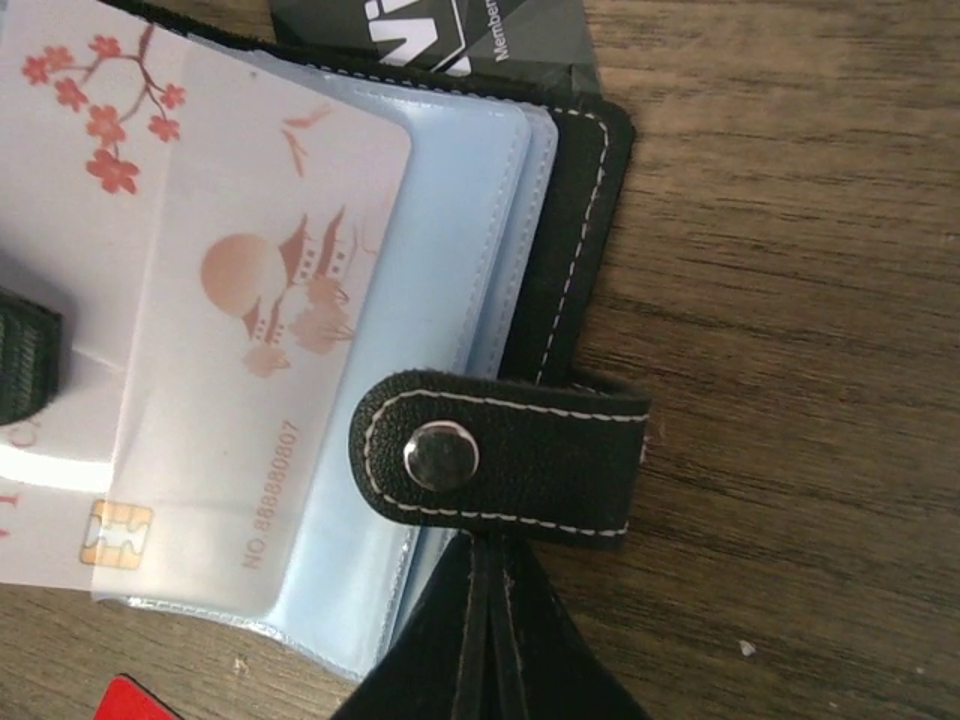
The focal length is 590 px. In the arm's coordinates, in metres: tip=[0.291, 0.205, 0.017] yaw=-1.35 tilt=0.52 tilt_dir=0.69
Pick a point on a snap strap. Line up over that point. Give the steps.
Snap strap: pixel (452, 450)
Going straight down, the gripper lands at: (493, 562)
Gap right in the image: about 0.001 m
Gap up in the image: about 0.022 m
Image right, in the arm's axes = (cos(yaw), sin(yaw)) = (cos(-1.35), sin(-1.35)) = (0.219, -0.976)
Image up, in the arm's axes = (-sin(yaw), cos(yaw)) = (0.976, 0.219)
Move = gap right * image right + gap up * image up = 0.001 * (0.219, -0.976) + 0.022 * (0.976, 0.219) = (0.022, 0.004) m
New position = tip + move = (0.291, 0.205) + (0.022, 0.004) = (0.313, 0.209) m
Distance to move = sqrt(0.022^2 + 0.004^2) = 0.022 m
Lined up already (within 0.02 m)? 0.022 >= 0.02, so no
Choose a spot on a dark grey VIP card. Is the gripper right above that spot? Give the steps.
Dark grey VIP card: pixel (534, 41)
Going straight down, the gripper lands at: (493, 562)
Gap right in the image: about 0.007 m
Gap up in the image: about 0.088 m
Image right, in the arm's axes = (cos(yaw), sin(yaw)) = (cos(-1.35), sin(-1.35)) = (0.219, -0.976)
Image up, in the arm's axes = (-sin(yaw), cos(yaw)) = (0.976, 0.219)
Move = gap right * image right + gap up * image up = 0.007 * (0.219, -0.976) + 0.088 * (0.976, 0.219) = (0.087, 0.012) m
New position = tip + move = (0.291, 0.205) + (0.087, 0.012) = (0.378, 0.217) m
Distance to move = sqrt(0.087^2 + 0.012^2) = 0.088 m
Lined up (within 0.02 m)? 0.088 >= 0.02, so no
